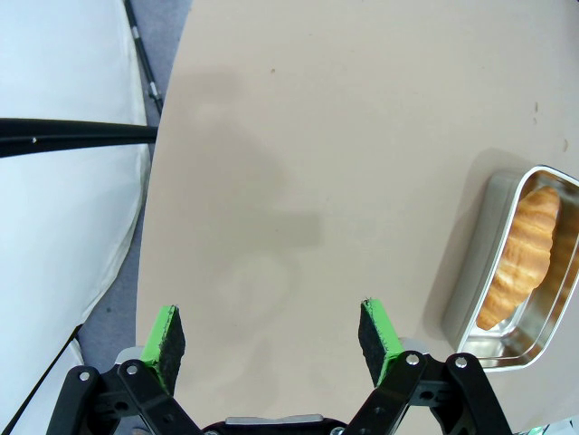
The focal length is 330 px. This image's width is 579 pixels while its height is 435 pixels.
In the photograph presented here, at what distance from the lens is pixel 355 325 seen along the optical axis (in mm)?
284

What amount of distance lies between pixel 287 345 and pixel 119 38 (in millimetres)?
1122

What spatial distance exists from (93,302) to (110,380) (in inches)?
50.46

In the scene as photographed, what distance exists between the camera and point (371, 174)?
9.83 inches

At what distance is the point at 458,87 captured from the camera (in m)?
0.233

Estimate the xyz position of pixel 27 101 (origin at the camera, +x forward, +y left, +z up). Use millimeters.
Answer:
(513, 568, 263)

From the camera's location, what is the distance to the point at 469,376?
3.29 inches

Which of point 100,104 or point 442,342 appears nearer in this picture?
point 442,342

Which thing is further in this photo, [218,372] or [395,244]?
[218,372]

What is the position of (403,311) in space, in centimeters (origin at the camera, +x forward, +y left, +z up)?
(28.3, -10.5, -8.2)

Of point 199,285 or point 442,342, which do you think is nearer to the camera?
point 199,285

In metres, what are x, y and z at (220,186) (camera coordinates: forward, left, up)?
(0.248, 0.053, 0.028)

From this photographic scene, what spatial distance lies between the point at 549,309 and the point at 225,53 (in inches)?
14.99

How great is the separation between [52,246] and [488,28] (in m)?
1.011

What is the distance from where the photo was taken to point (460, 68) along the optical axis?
0.229 m

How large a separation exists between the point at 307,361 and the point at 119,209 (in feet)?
3.262

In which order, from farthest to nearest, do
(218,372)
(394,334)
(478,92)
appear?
(218,372) → (478,92) → (394,334)

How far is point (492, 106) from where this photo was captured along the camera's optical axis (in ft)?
0.777

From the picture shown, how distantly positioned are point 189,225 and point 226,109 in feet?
0.314

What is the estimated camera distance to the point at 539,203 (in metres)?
0.233

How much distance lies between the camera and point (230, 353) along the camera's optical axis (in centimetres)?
28.8

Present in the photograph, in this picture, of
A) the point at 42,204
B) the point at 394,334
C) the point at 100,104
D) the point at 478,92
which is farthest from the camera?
the point at 100,104

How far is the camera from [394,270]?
0.891ft
